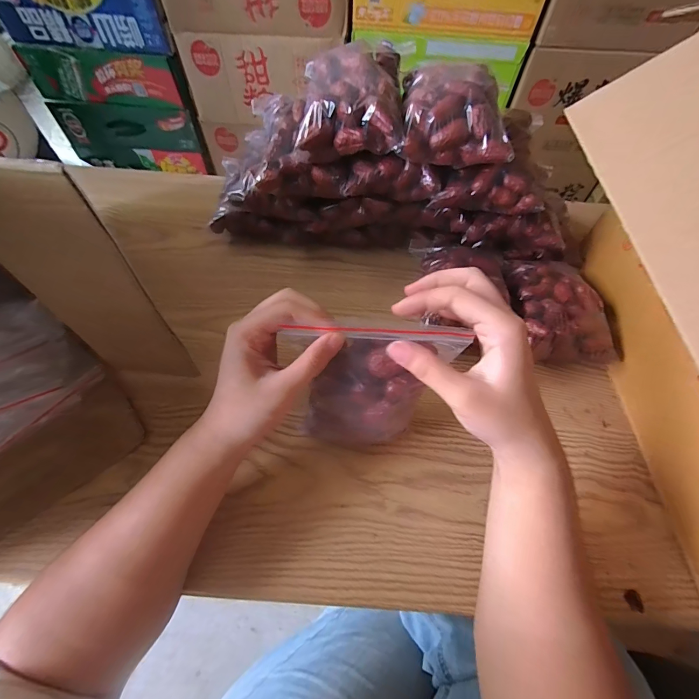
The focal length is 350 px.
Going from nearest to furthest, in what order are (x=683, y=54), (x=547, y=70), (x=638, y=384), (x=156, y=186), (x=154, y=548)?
(x=154, y=548) < (x=683, y=54) < (x=638, y=384) < (x=156, y=186) < (x=547, y=70)

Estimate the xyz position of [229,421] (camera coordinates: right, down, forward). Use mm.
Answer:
(-84, 50, 247)

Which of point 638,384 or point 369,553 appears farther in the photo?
point 638,384

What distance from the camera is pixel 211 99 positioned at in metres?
0.966

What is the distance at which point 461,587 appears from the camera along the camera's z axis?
1.009 ft

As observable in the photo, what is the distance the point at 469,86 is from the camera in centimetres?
33.9

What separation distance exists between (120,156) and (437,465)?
1.344 meters

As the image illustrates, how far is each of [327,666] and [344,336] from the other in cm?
41.9

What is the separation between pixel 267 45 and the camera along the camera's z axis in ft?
2.759

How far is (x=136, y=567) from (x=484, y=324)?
0.953ft

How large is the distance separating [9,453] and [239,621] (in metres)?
0.802

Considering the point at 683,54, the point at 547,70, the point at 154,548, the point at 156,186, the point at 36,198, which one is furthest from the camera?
the point at 547,70

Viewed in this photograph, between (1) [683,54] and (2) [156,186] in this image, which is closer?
(1) [683,54]

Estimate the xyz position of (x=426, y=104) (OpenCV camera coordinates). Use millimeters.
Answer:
(75, -238, 344)

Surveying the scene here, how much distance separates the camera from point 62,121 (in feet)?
3.448

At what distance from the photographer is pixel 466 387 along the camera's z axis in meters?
0.222

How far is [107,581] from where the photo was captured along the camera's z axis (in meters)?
0.243

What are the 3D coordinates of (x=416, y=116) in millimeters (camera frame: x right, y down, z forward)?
(65, -225, 342)

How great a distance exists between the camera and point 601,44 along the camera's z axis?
2.627 feet

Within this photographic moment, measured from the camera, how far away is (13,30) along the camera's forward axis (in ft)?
2.978

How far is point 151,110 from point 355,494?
121.6 centimetres

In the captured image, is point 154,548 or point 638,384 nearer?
point 154,548

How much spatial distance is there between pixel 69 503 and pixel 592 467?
0.524 metres
